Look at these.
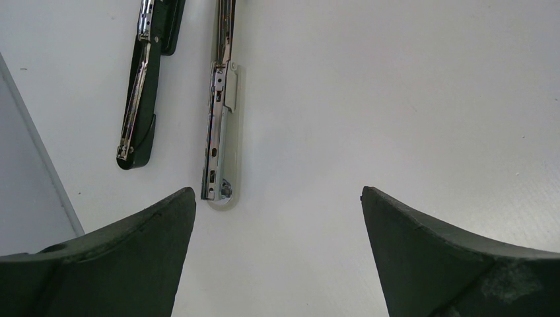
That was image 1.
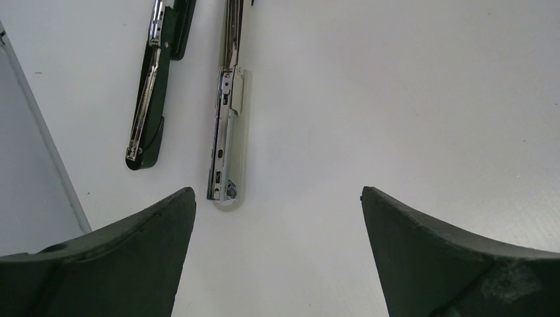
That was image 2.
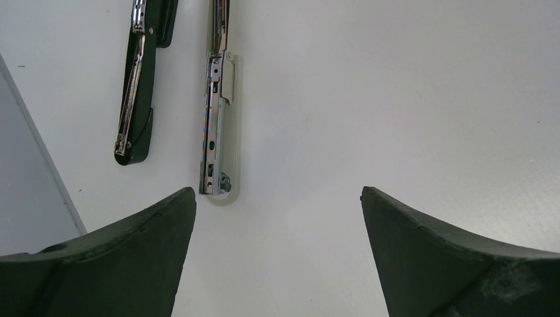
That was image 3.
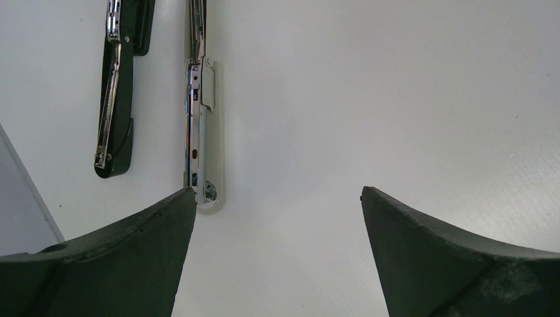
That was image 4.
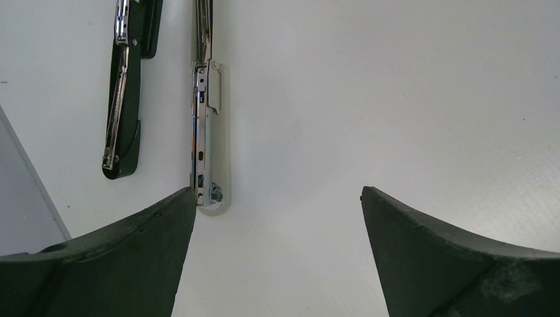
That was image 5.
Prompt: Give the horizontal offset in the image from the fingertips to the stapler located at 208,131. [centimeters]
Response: Left 6.7 centimetres.

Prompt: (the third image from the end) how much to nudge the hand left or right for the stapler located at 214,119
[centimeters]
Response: Left 6.1 centimetres.

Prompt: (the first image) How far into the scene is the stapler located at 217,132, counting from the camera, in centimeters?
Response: 27.8 centimetres.

